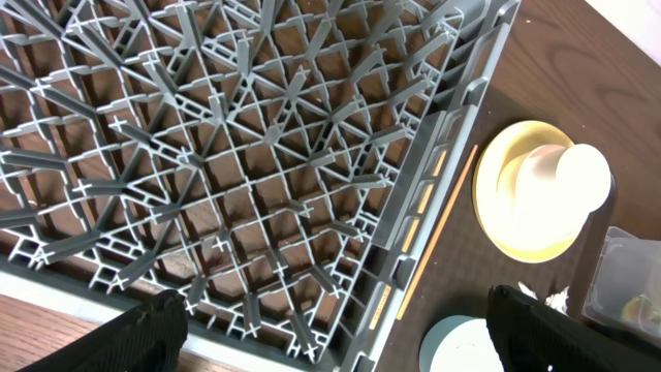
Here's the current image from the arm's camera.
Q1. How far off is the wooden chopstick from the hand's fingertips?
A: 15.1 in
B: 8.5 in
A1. A

